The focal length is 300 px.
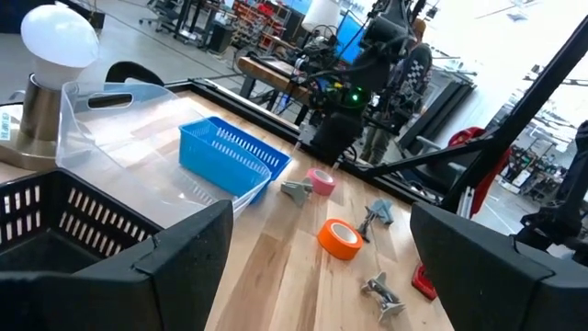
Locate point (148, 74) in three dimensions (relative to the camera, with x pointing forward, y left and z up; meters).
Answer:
(0.643, 0.322, 0.204)

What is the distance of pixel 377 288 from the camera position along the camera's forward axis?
1.274 ft

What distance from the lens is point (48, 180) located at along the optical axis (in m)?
0.245

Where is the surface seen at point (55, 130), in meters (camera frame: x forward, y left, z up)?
(0.318, 0.260, 0.042)

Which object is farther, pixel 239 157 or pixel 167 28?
pixel 167 28

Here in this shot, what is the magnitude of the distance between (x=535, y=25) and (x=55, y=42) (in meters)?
4.738

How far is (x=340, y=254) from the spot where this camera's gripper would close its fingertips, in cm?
34.8

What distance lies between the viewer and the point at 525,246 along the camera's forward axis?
7.1cm

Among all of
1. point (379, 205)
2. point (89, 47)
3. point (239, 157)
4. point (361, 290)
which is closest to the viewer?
point (89, 47)

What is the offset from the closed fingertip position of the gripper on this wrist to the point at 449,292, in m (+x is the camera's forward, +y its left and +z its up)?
(-0.025, -0.034, -0.017)

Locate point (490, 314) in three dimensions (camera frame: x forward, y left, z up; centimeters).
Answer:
(7.0, -4.6, -3.5)

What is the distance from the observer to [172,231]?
7.9cm

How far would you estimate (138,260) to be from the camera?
0.064 metres

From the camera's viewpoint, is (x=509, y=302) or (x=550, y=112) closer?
(x=509, y=302)

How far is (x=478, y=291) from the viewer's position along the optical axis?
0.242ft

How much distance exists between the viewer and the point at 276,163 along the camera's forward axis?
1.747 feet

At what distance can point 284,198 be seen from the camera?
0.528 meters

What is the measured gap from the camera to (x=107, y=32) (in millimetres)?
3430

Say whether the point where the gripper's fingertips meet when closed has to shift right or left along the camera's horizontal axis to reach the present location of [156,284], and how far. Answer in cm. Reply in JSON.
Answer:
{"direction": "left", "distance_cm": 3.8}

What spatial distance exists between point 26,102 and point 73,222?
0.465ft

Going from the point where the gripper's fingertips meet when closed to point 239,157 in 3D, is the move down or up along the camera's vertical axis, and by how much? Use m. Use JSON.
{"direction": "up", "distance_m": 0.036}

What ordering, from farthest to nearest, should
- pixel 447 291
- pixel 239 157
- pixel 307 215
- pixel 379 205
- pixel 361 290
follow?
pixel 379 205 → pixel 307 215 → pixel 239 157 → pixel 361 290 → pixel 447 291

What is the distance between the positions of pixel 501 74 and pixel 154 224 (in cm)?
470.1

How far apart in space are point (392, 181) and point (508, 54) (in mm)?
4016

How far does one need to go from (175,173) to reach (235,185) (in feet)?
0.293

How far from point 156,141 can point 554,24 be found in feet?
15.223
